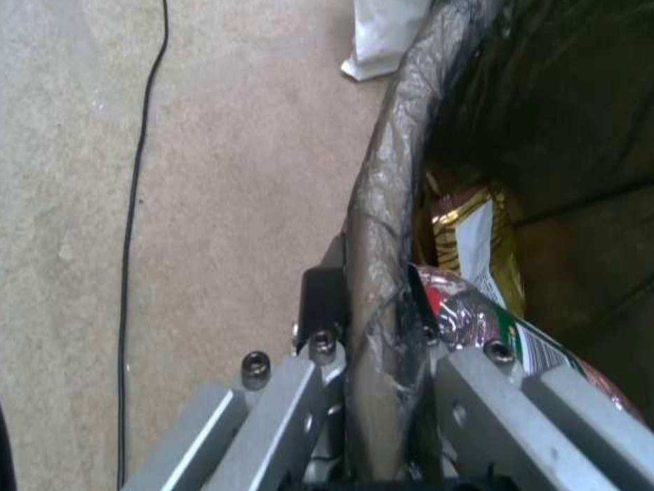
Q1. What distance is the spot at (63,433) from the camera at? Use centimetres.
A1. 32.8 cm

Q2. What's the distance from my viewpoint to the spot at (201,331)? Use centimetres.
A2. 38.8 cm

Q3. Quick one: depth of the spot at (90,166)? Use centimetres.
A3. 44.9 cm

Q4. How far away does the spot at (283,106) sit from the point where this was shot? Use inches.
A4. 21.3 in

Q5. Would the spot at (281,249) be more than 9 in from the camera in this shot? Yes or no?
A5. Yes

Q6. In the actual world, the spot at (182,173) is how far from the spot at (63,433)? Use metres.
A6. 0.259 m

